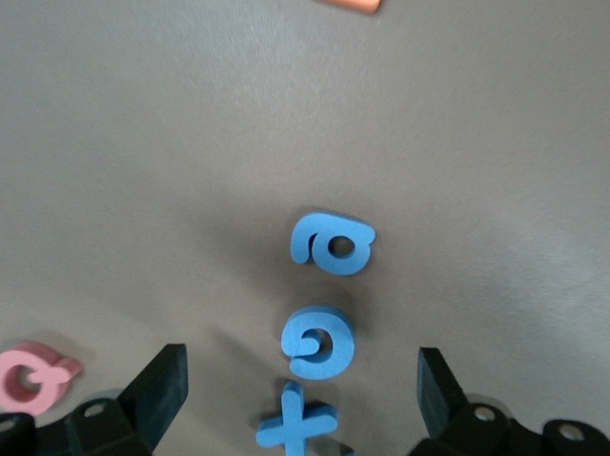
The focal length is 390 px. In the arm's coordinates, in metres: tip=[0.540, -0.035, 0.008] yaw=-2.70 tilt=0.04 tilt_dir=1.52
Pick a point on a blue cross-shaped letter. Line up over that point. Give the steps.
Blue cross-shaped letter: pixel (289, 430)
Spot straight below the gripper: (304, 356)
Error right in the picture ≈ -0.008 m
Error up in the picture ≈ -0.035 m
Picture right, in the arm's axes = (cos(yaw), sin(yaw)) = (cos(-2.70), sin(-2.70)) = (-0.904, -0.427)
Picture up, in the arm's axes = (-sin(yaw), cos(yaw)) = (0.427, -0.904)
Move = error right × picture right + error up × picture up = -0.008 × (-0.904, -0.427) + (-0.035) × (0.427, -0.904) = (-0.008, 0.035) m
Target = tip + move = (0.540, -0.035) + (-0.008, 0.035) = (0.532, 0.000) m
Length of the move = √((-0.008)² + 0.035²) = 0.036 m
Lined up before moving (within 0.02 m)? 0.036 ≥ 0.02, so no
